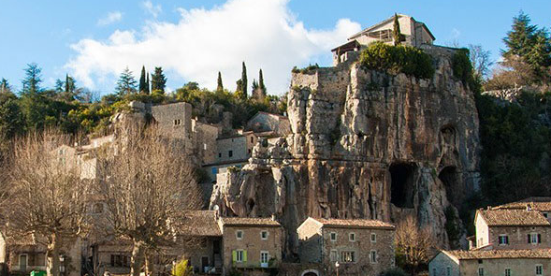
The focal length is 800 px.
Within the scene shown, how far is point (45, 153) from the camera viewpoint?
165 ft

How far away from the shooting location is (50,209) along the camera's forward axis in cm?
4612

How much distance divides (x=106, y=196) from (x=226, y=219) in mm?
17121

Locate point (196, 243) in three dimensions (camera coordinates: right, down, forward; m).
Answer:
(-6.76, 9.13, 68.96)

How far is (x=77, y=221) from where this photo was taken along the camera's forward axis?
4738cm

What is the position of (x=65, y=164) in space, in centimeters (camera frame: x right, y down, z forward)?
(-1351, 167, 5087)

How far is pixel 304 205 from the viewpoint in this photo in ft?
258

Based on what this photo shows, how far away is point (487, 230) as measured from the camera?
6855 cm

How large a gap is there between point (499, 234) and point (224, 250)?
22.7 m

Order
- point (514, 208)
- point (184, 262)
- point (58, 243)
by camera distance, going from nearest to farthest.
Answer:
1. point (58, 243)
2. point (184, 262)
3. point (514, 208)

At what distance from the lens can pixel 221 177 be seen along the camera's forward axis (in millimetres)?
79549

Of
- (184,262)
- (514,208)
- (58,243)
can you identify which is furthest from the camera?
(514,208)

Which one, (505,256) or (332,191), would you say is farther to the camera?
(332,191)

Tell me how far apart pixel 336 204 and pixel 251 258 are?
14.3 metres

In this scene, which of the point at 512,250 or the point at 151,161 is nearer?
the point at 151,161

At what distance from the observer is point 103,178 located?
210ft

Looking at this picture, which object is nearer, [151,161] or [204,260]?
[151,161]

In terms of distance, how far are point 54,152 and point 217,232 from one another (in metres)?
21.8

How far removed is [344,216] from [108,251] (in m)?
24.1

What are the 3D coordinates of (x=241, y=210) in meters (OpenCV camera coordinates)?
(-3.21, 6.86, 76.58)

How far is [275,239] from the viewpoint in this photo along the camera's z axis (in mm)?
70520

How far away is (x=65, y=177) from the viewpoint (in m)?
48.1

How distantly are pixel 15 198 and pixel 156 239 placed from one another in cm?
933
